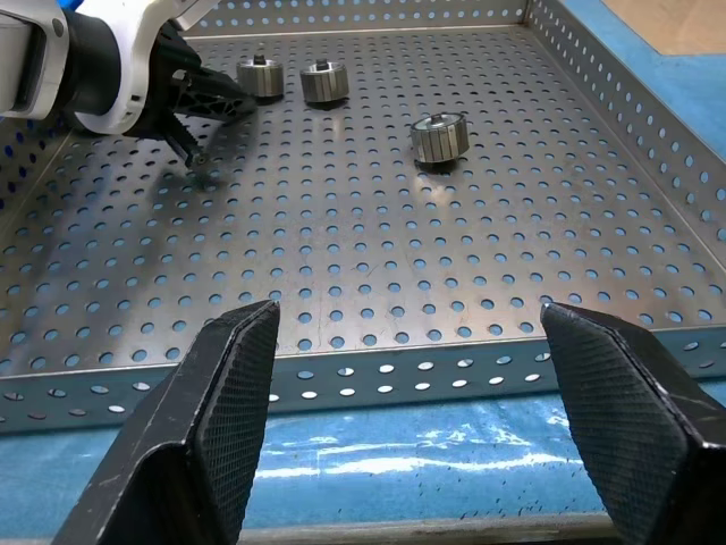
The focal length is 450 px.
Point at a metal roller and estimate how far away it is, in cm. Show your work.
Position in the image: (439, 136)
Opposite edges: (411, 141), (466, 134)
Apparent size = √((466 − 411)² + (141 − 134)²) = 55 px
Actual size ≈ 3.4 cm
Distance = focal length × actual size ÷ apparent size = 450 × 3.4 ÷ 55 = 27.8 cm
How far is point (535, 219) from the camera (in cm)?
25.3
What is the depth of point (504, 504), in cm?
15.7
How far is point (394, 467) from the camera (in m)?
0.166
